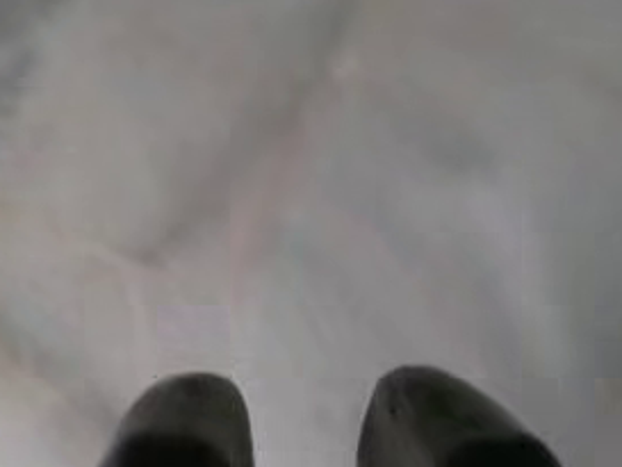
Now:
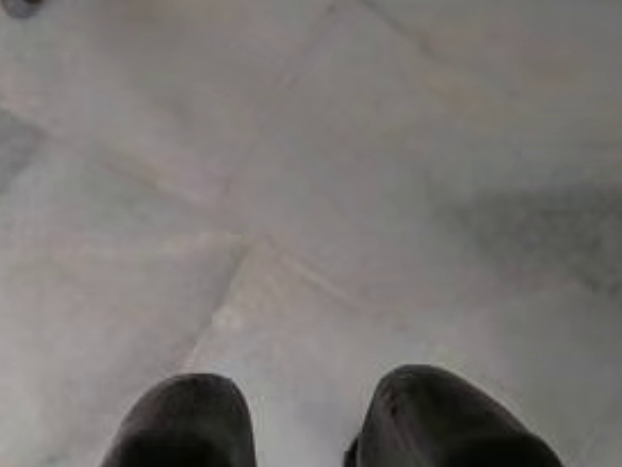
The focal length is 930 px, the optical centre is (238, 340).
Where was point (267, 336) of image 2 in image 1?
[390, 74]
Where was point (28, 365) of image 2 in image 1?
[139, 140]
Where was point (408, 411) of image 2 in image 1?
on the gripper
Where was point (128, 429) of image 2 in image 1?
on the gripper
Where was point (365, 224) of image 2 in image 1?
out of view
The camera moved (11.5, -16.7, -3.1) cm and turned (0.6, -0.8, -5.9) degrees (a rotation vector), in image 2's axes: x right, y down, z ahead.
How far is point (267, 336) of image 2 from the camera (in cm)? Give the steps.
In image 1: (390, 74)
Lens distortion: small
Without the rotation = (390, 74) rotated by (-0.6, 0.8, 5.9) degrees = (429, 101)
Disparity in y = 101 − 336 = -235 px
Pixels from centre = 101 − 340 = -239 px
Depth = (focal length × move down − pixels from centre × move ahead) / disparity = (930 × (-16.7) − (-239) × (-3.1)) / (-235) = (-15531 − 740.9) / (-235) = -16271.9 / (-235) = 69.2 cm
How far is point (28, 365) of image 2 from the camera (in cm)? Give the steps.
In image 1: (139, 140)
Lens distortion: small
Without the rotation = (139, 140) rotated by (-0.6, 0.8, 5.9) degrees = (173, 142)
Disparity in y = 142 − 365 = -223 px
Pixels from centre = 142 − 340 = -198 px
Depth = (focal length × move down − pixels from centre × move ahead) / disparity = (930 × (-16.7) − (-198) × (-3.1)) / (-223) = (-15531 − 613.8) / (-223) = -16144.8 / (-223) = 72.4 cm
